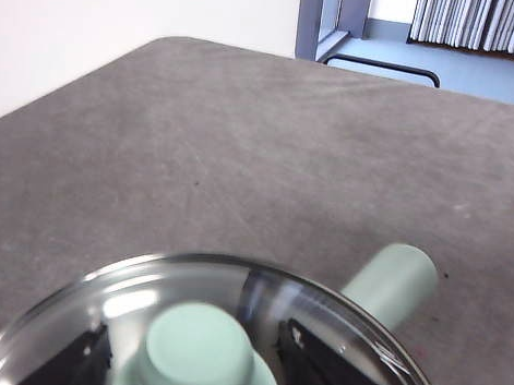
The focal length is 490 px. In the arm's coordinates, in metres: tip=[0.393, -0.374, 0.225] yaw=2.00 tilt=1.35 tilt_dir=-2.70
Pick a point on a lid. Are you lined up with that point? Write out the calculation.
Lid: at (123, 295)
Where the gripper would land if lowered vertically: (196, 323)
Gap right in the image ≈ -0.032 m
Gap up in the image ≈ 0.057 m
Image right, in the arm's axes = (cos(yaw), sin(yaw)) = (cos(2.00), sin(2.00)) = (-0.416, 0.909)
Image up, in the arm's axes = (-sin(yaw), cos(yaw)) = (-0.909, -0.416)
Move = gap right · image right + gap up · image up = -0.032 · (-0.416, 0.909) + 0.057 · (-0.909, -0.416) = (-0.039, -0.053) m
New position = tip + move = (0.393, -0.374) + (-0.039, -0.053) = (0.354, -0.427) m
Distance to move = √((-0.039)² + (-0.053)²) = 0.066 m
Lined up (within 0.02 m)? 0.066 ≥ 0.02, so no
